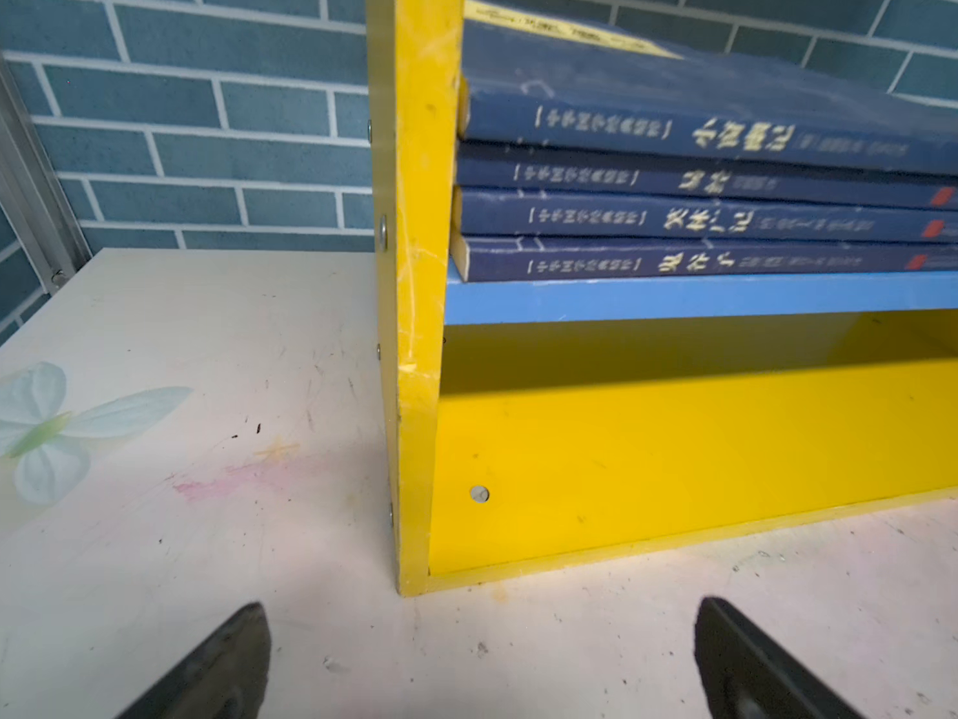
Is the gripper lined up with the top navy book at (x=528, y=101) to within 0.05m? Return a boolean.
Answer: False
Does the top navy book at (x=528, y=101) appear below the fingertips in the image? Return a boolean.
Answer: False
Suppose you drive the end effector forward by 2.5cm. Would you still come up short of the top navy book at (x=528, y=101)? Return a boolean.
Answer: True
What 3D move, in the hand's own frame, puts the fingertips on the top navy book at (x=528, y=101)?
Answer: 0.011m to the right, then 0.093m up, then 0.039m forward
